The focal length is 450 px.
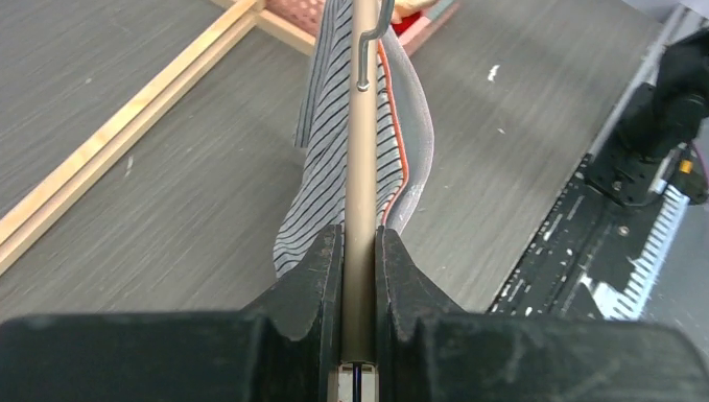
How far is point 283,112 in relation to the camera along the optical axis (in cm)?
51.6

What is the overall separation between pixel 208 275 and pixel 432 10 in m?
0.369

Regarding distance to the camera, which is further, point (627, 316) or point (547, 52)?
point (547, 52)

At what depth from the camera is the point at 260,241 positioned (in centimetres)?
45.0

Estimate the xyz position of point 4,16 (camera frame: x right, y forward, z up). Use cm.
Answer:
(-41.0, 52.1, 21.7)

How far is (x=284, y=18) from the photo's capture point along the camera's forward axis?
0.557 m

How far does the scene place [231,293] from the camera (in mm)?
426

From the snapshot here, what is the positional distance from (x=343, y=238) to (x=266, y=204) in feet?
1.122

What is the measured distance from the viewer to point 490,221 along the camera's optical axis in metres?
0.493

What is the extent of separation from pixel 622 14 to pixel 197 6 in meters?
0.621

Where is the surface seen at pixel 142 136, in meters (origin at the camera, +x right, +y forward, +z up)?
(-0.225, 0.479, 0.069)

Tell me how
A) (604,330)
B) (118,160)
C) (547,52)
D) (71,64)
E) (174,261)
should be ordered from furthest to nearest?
(547,52) > (71,64) > (118,160) > (174,261) > (604,330)

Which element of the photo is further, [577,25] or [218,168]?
[577,25]

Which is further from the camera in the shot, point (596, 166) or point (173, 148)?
point (596, 166)

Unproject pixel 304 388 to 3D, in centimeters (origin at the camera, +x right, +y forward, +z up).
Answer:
(-0.7, 6.2, -2.5)

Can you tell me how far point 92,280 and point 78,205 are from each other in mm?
79

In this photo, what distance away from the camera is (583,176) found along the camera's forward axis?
1.742 feet

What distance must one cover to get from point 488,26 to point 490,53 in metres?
0.051

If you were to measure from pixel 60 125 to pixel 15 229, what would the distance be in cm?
13.4

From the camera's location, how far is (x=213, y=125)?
497 millimetres

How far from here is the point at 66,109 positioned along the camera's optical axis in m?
0.482

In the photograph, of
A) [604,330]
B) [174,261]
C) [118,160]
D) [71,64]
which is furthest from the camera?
[71,64]

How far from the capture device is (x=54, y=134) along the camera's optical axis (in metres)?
0.469
